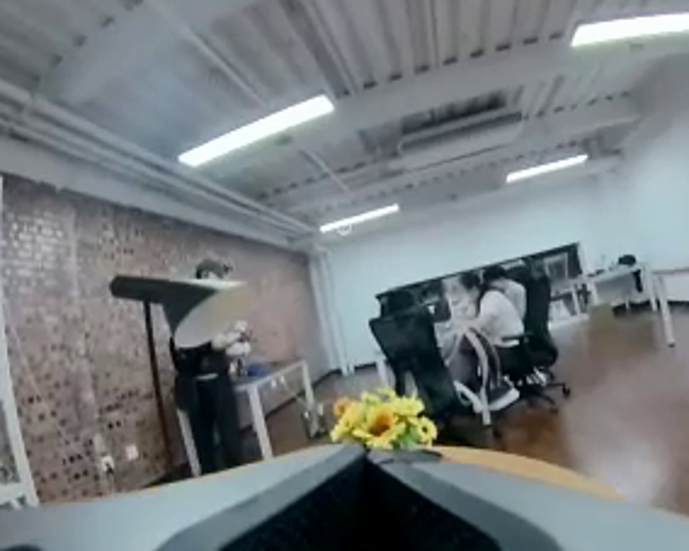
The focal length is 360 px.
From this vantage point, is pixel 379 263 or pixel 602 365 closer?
pixel 602 365

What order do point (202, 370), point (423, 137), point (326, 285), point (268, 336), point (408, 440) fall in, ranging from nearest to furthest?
1. point (408, 440)
2. point (202, 370)
3. point (423, 137)
4. point (268, 336)
5. point (326, 285)

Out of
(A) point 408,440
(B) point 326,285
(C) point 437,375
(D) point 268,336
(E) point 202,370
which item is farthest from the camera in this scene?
(B) point 326,285

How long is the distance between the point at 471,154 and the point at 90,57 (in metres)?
3.964

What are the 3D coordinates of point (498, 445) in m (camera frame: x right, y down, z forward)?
(0.949, 1.071, 2.063)

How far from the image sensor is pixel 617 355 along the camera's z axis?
9.837ft

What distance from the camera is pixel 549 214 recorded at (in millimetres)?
4650

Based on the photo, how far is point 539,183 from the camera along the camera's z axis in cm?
468.4

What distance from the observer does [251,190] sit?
4.370 meters

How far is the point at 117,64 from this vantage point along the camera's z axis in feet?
5.698

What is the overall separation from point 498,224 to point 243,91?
12.380 feet

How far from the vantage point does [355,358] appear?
548.4cm

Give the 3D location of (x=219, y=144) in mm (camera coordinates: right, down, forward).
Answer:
(-845, -873, 2317)

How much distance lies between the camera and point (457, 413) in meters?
2.076

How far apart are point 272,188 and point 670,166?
4.819m

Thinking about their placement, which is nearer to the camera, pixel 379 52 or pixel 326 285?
pixel 379 52

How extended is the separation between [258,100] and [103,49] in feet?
4.075

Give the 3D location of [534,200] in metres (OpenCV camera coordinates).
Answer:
(2.679, -1.054, 4.702)

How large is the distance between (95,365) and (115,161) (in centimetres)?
152.0

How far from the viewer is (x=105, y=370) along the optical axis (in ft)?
7.926

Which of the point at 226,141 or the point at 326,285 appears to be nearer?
the point at 226,141

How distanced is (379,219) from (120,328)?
3.779 metres

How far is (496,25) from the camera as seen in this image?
7.715ft
